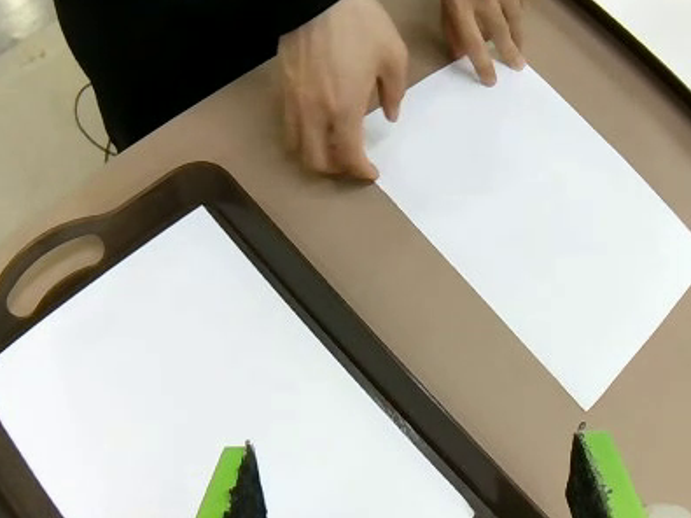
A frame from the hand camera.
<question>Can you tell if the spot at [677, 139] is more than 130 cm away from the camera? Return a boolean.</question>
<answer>false</answer>
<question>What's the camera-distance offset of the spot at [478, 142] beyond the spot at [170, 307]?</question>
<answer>approximately 9.5 cm</answer>
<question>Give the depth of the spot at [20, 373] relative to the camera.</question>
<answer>approximately 39.8 cm</answer>
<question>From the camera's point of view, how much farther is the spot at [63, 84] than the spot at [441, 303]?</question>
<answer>approximately 103.2 cm</answer>
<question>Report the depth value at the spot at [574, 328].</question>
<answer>approximately 47.4 cm</answer>
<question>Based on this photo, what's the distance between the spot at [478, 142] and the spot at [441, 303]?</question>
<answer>approximately 15.3 cm</answer>
